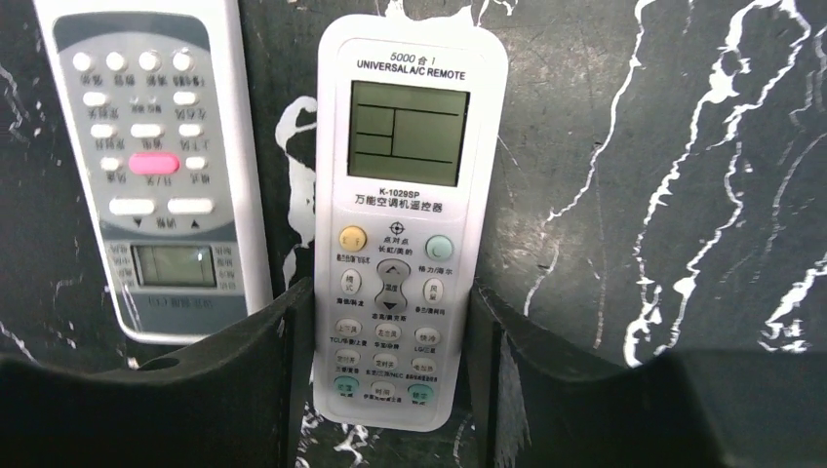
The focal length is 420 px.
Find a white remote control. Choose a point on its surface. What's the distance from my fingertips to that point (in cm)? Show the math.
Where the fingertips would meet: at (391, 288), depth ≈ 14.9 cm
White remote control: at (412, 75), depth ≈ 10.8 cm
Ahead = object depth - fingertip depth = 10.8 - 14.9 = -4.1 cm
Right of the fingertips ≈ 0.7 cm
Down from the fingertips ≈ -5.9 cm
Distance = sqrt(ahead^2 + right^2 + down^2) = sqrt((-4.1)^2 + 0.7^2 + (-5.9)^2) = 7.2 cm
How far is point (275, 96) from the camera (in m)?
0.138
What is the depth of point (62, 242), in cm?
15.7
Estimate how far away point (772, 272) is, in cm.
15.2
